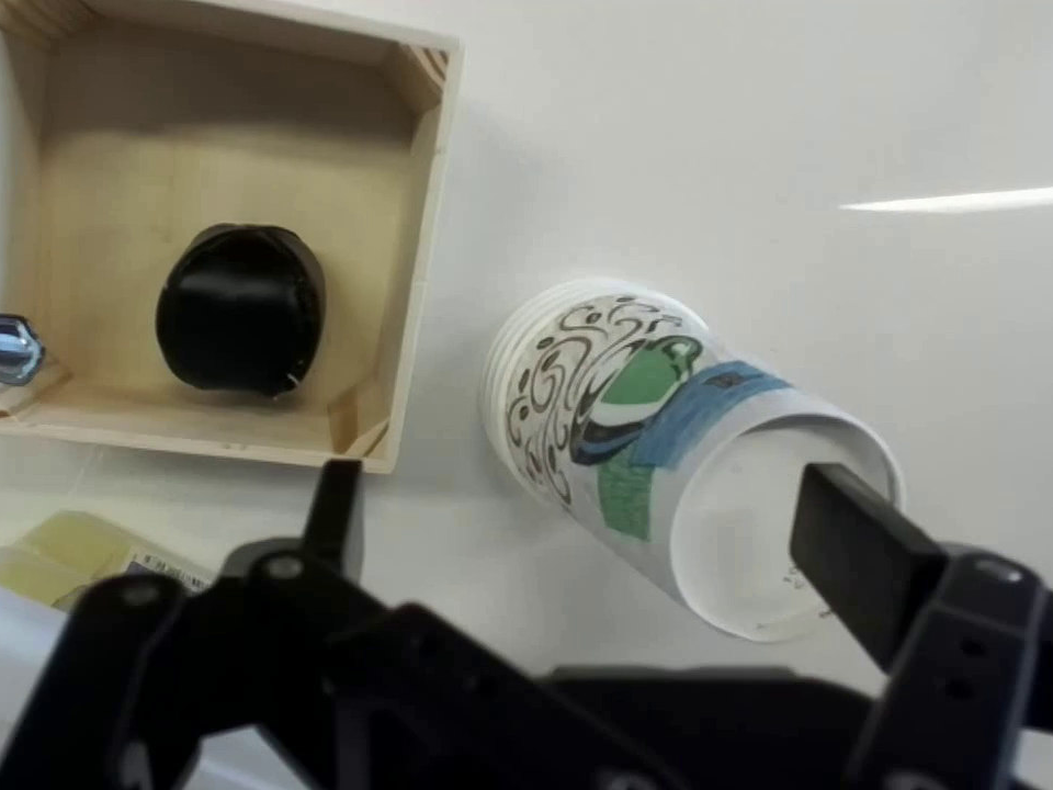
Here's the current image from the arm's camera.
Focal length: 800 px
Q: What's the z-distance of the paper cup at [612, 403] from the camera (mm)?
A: 223 mm
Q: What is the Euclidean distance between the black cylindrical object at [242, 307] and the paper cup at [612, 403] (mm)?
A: 115 mm
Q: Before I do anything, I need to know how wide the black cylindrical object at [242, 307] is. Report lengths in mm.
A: 51 mm
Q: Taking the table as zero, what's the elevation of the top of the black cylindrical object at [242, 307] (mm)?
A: 49 mm
